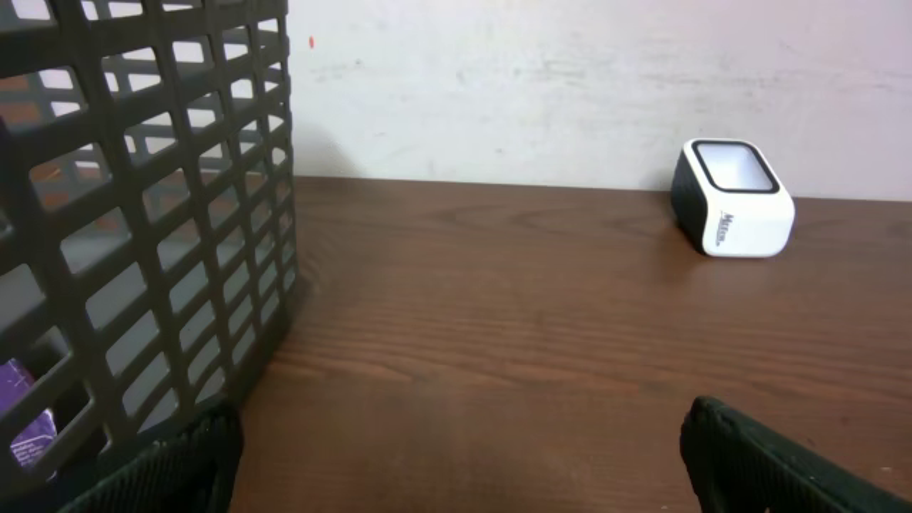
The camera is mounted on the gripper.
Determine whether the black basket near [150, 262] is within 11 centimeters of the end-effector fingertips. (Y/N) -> N
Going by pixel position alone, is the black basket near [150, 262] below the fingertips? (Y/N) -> N
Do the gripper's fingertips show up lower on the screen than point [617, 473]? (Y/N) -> N
